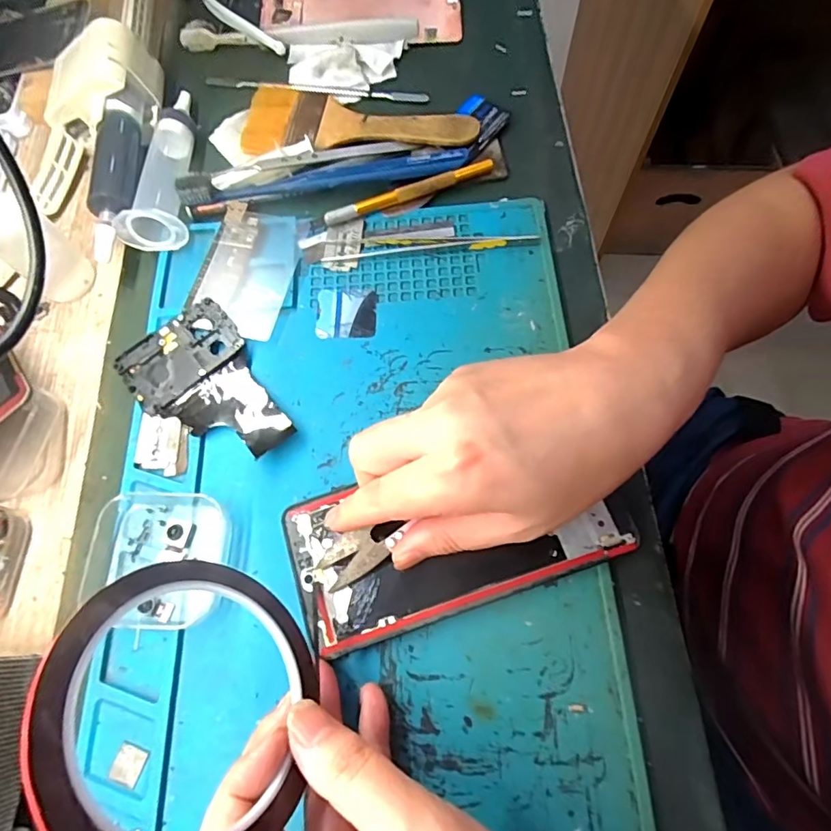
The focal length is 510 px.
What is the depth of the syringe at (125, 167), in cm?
33.6
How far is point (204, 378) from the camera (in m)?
0.29
